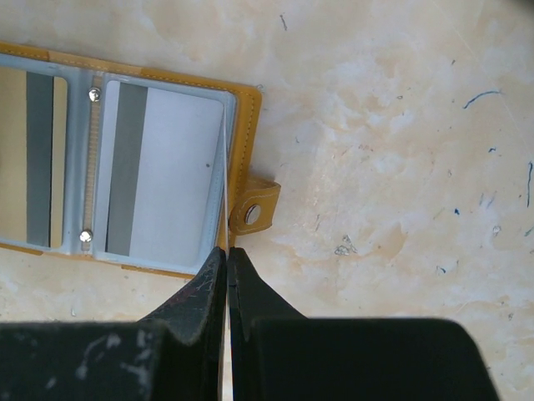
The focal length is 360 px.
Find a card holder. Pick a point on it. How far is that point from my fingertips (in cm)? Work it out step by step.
Where the fingertips would meet: pixel (230, 252), depth ≈ 14.9 cm
Card holder: pixel (108, 144), depth ≈ 17.1 cm
Ahead = object depth − fingertip depth = 17.1 − 14.9 = 2.2 cm
Right of the fingertips ≈ -5.9 cm
Down from the fingertips ≈ -4.8 cm
Distance = √(ahead² + right² + down²) = √(2.2² + (-5.9)² + (-4.8)²) = 7.9 cm
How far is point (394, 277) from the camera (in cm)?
20.2
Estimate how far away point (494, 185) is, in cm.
18.8
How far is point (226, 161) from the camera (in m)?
0.173
